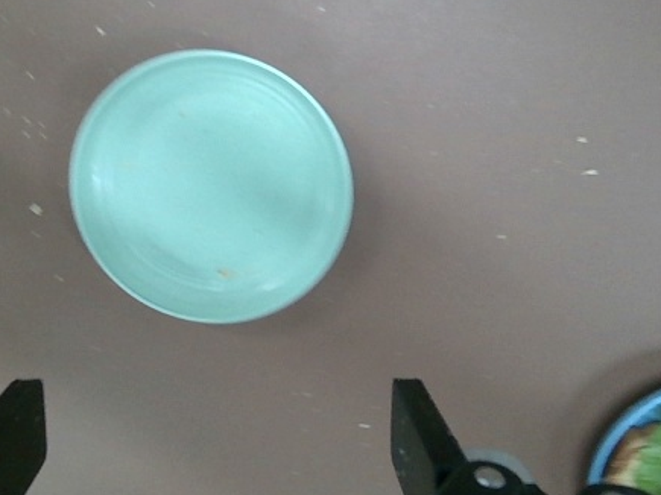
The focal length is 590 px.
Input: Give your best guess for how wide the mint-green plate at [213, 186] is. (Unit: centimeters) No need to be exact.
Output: Best guess: 20cm.
